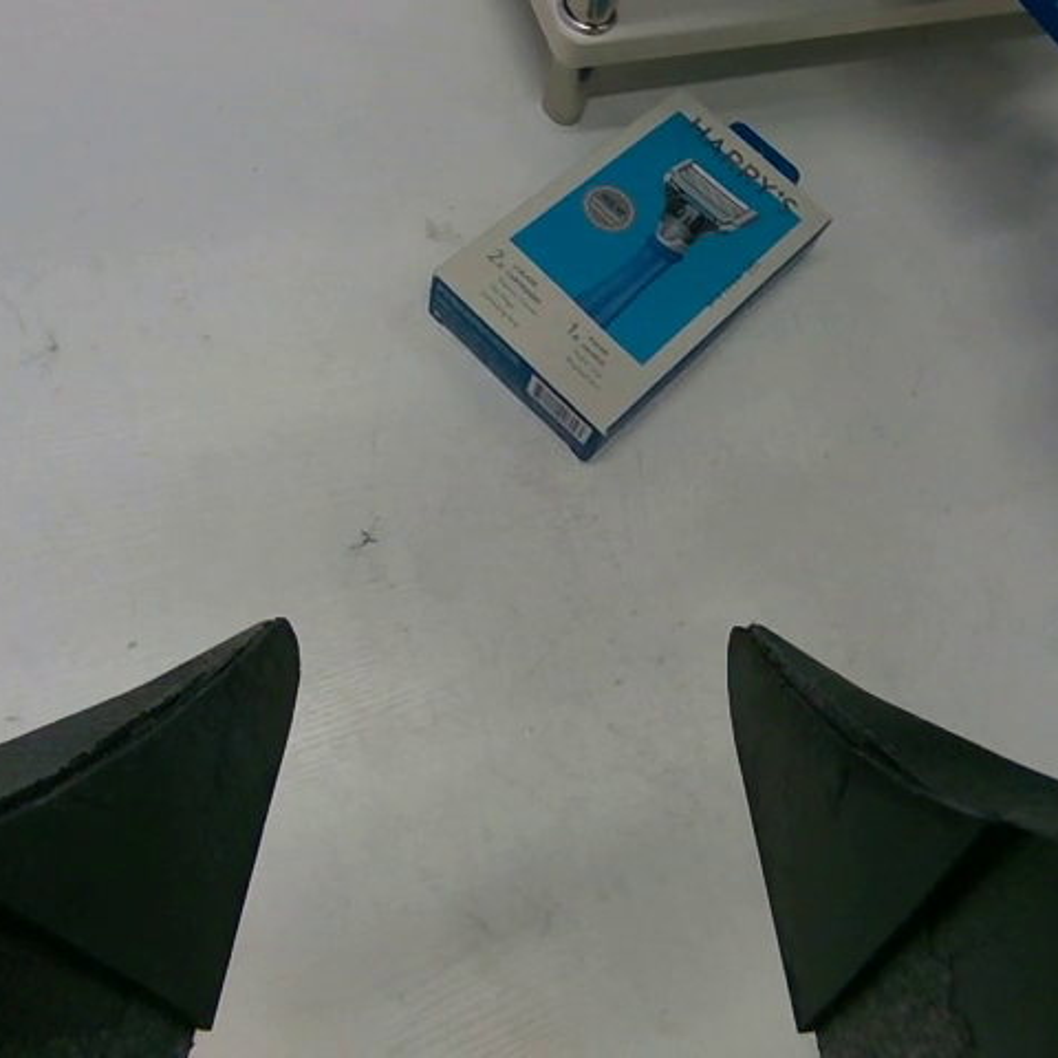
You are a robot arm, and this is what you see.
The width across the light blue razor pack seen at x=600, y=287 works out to 111 mm.
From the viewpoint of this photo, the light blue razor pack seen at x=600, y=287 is 418 mm away.
